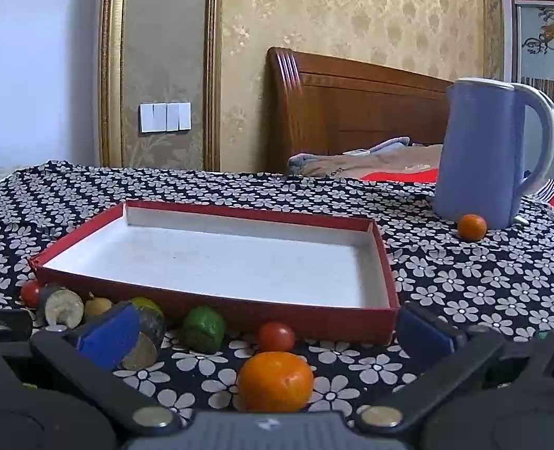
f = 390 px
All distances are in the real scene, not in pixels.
| range point <513, 41> to point <235, 316> | 3.85 m. |
| sensor-to-point <420, 143> distance | 1.90 m. |
| lens-to-point <377, 143> distance | 1.69 m. |
| point <235, 316> depth from viewpoint | 0.29 m. |
| point <188, 36> depth from viewpoint | 1.15 m. |
| Euclidean point <217, 68>–point <428, 10> | 1.47 m. |
| measured depth of point <428, 10> | 1.91 m. |
